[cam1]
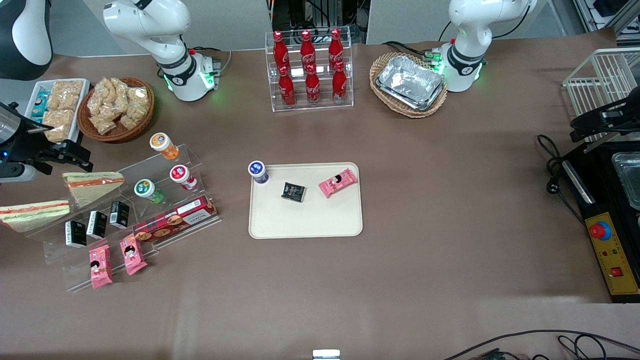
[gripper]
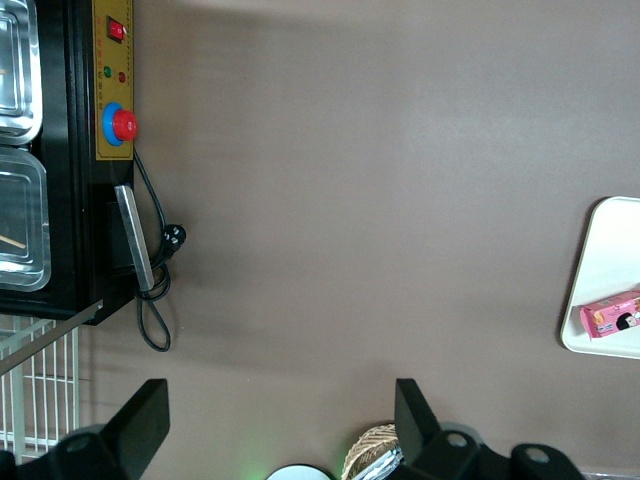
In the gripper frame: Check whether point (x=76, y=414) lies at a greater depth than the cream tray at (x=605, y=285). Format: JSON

{"value": true}

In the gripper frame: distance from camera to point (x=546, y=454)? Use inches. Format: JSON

{"value_in": 3.5}

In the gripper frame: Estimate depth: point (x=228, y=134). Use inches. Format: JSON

{"value_in": 22.8}

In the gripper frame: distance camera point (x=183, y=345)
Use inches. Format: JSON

{"value_in": 26.1}

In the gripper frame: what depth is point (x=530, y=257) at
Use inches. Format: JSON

{"value_in": 23.6}

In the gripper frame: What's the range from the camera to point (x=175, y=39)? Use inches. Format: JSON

{"value_in": 21.8}

